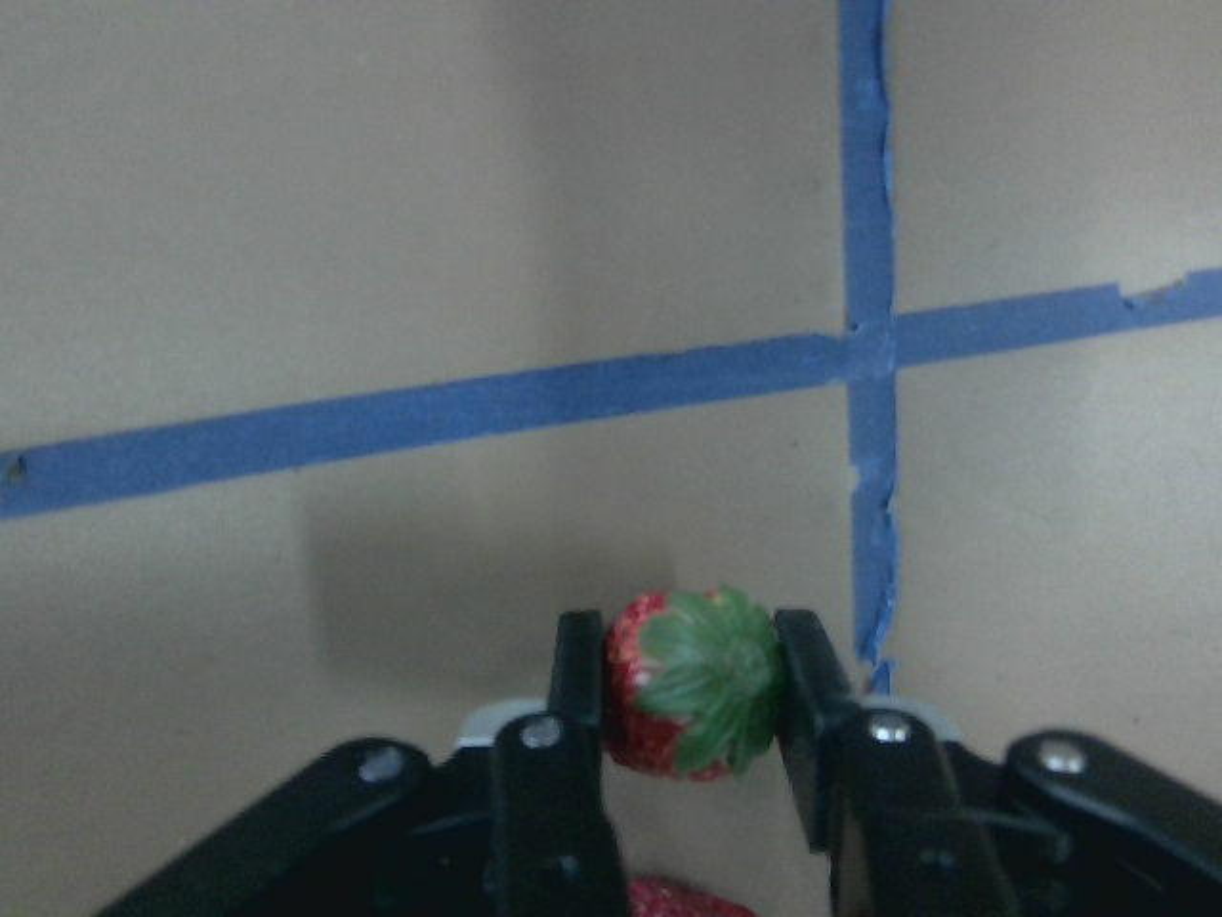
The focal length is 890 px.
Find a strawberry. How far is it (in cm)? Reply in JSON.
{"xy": [694, 660], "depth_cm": 13.3}
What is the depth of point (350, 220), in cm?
13.3
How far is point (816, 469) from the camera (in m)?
0.165
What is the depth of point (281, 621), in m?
0.145
